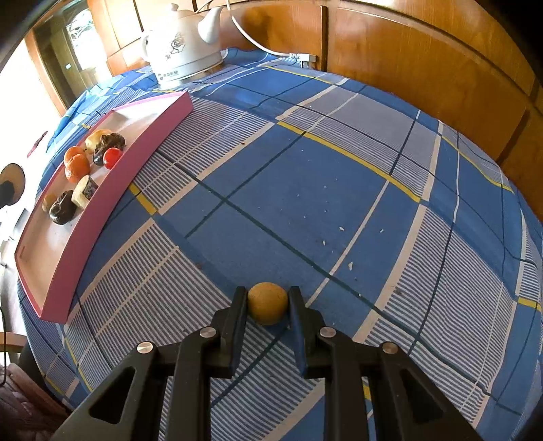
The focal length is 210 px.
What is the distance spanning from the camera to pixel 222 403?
3.66 inches

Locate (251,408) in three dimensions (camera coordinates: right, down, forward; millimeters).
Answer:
(-9, 100, 91)

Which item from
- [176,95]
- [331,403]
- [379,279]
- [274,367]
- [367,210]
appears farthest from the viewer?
[176,95]

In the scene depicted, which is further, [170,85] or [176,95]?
[170,85]

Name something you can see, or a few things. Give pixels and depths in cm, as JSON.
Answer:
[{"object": "blue checked tablecloth", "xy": [339, 190], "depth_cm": 15.9}, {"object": "small round yellow fruit", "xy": [267, 303], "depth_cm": 10.6}]

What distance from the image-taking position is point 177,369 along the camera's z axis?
0.182 feet

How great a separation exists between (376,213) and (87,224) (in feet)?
0.797

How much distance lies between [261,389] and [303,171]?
16.5 centimetres

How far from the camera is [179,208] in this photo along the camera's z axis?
0.159 metres

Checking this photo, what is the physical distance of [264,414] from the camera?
89mm

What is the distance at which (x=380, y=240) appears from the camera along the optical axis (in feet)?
0.450

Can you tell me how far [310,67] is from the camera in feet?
0.998

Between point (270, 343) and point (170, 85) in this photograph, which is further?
point (170, 85)

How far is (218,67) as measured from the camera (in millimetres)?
318

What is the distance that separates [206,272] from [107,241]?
107 mm

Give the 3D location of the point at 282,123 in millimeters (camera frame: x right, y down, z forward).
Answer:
(16, -123, 203)

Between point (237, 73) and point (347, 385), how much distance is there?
438 millimetres

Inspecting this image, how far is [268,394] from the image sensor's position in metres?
0.095
